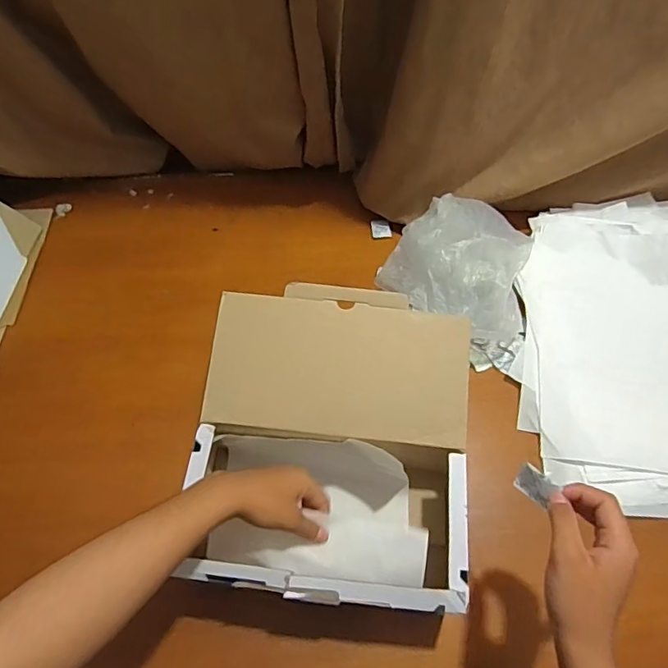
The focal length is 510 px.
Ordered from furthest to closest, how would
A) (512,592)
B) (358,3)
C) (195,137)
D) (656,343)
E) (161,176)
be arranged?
(161,176), (195,137), (656,343), (358,3), (512,592)

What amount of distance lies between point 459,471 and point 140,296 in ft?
1.624

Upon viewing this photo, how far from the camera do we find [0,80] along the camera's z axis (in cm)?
64.1

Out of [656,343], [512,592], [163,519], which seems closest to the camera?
[163,519]

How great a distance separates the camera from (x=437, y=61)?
1.808 feet

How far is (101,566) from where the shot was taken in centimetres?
34.3

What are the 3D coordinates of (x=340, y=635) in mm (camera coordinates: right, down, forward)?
(7, 313, 527)

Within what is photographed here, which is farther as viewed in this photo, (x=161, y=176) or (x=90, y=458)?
(x=161, y=176)

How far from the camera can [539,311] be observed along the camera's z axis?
69.3 centimetres

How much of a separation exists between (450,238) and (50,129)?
0.570 metres

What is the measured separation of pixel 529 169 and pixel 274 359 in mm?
448

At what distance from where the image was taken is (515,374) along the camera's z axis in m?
0.666

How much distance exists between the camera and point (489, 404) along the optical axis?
0.662 metres

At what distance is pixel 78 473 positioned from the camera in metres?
0.633

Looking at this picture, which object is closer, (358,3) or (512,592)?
(512,592)

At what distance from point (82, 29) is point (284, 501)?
579 mm

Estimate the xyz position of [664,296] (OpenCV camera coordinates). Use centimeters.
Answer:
(45.2, -5.1, 69.5)

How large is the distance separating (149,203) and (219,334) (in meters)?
0.371

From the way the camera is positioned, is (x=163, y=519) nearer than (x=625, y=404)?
Yes

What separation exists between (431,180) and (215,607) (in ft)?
1.941

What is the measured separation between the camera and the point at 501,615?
53.0 centimetres

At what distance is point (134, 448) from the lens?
65.9 centimetres

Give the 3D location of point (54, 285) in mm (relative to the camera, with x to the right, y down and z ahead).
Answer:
(-401, -69, 728)
